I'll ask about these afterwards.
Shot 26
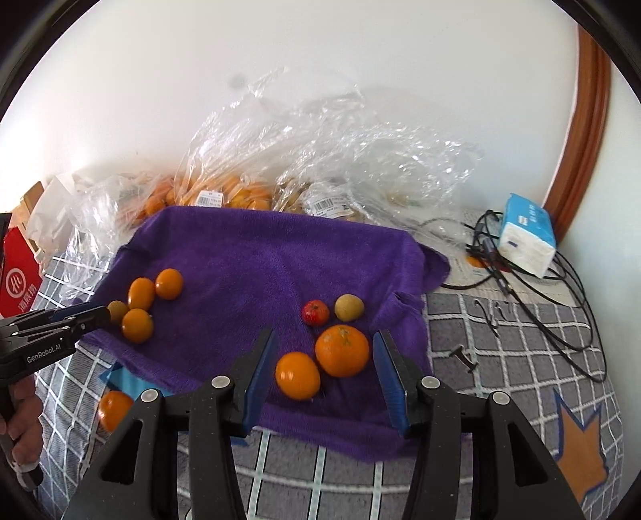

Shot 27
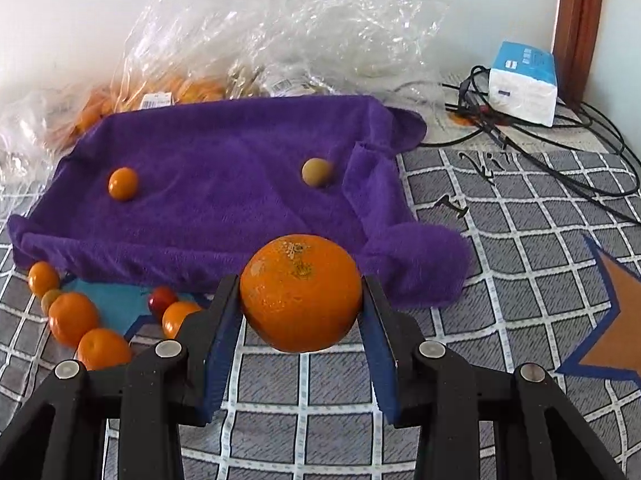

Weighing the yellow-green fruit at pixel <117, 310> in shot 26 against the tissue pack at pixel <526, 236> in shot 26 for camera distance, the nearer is the yellow-green fruit.
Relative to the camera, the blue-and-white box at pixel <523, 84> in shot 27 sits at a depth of 0.324 meters.
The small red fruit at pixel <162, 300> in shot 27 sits 0.214 meters from the camera.
